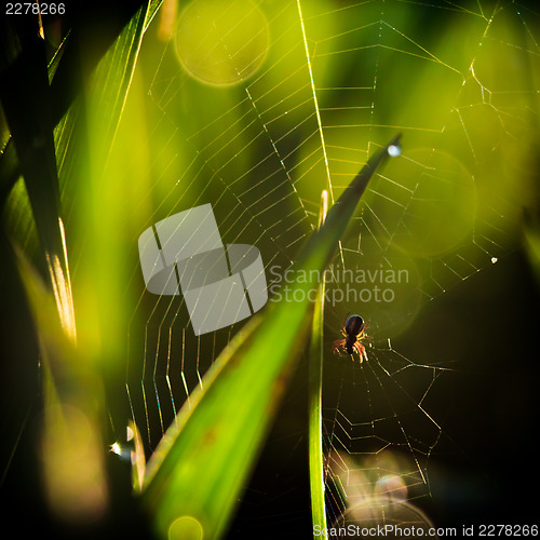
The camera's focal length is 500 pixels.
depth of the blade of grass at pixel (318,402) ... 3 in.
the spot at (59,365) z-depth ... 3 in.
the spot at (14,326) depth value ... 3 in.
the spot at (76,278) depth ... 3 in.
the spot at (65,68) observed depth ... 3 in.
